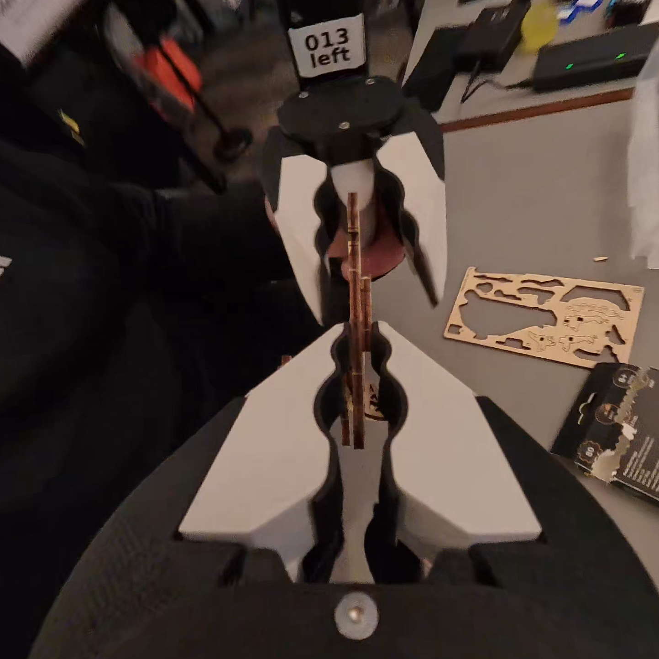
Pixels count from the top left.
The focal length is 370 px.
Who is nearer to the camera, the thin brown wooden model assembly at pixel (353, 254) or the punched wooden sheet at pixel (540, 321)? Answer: The thin brown wooden model assembly.
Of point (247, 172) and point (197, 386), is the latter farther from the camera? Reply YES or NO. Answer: NO.
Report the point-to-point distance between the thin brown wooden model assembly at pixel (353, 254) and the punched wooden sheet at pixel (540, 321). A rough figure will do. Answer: ~298 mm.
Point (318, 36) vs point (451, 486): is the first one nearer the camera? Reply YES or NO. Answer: NO.
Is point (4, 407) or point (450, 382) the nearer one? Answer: Point (450, 382).
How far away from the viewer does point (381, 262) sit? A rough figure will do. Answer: ~246 mm.
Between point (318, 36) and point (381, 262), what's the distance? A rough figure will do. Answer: ~122 mm.
